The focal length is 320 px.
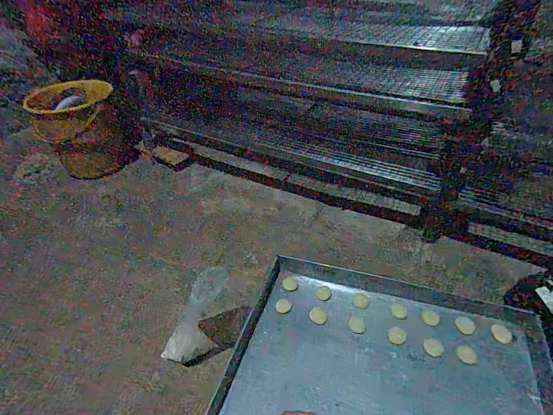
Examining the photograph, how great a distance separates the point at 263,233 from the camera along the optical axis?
84.2cm

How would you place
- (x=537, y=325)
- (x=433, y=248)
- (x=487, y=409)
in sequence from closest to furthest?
(x=487, y=409) → (x=537, y=325) → (x=433, y=248)

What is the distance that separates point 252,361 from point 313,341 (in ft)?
0.42

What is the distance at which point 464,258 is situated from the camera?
0.76 metres

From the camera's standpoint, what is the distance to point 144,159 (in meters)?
0.54

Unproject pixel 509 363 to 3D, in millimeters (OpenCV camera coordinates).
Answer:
(409, 276, 582)

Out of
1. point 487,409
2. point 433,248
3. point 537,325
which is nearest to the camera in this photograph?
point 487,409

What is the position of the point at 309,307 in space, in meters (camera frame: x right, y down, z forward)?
(0.069, 0.216, 0.690)

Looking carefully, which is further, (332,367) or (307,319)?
(307,319)

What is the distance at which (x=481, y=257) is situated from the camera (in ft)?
2.43

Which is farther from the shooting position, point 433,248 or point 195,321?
point 433,248

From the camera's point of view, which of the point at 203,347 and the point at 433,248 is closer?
the point at 203,347

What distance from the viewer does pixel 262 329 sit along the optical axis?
0.65m

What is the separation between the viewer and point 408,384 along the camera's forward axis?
58.3cm

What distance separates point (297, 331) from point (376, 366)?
0.522 feet

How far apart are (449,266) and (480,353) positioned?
21.2 centimetres

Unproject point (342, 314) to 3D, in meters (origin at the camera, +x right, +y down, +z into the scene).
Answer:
(0.137, 0.226, 0.678)

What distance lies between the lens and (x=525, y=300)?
652mm

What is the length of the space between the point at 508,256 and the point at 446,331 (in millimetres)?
221

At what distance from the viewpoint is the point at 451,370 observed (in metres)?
0.59

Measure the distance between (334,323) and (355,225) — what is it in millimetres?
295

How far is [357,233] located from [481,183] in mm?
298

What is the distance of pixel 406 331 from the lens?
2.112 feet
